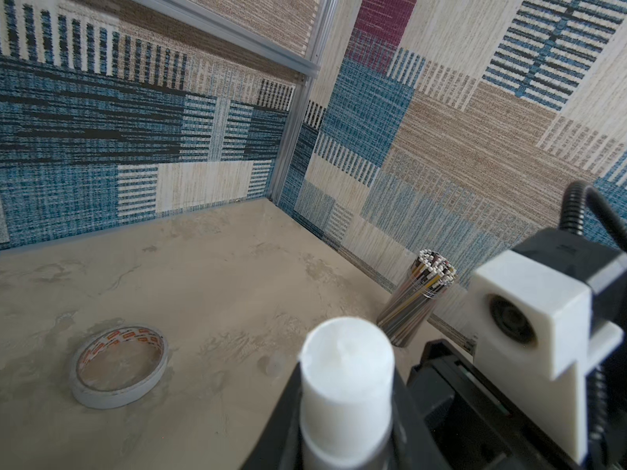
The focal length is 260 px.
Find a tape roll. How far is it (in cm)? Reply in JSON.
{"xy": [96, 398], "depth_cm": 28.6}
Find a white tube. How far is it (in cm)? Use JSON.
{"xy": [347, 358], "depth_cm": 6.5}
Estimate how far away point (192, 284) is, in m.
0.471
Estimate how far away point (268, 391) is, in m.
0.380
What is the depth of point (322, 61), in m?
0.713
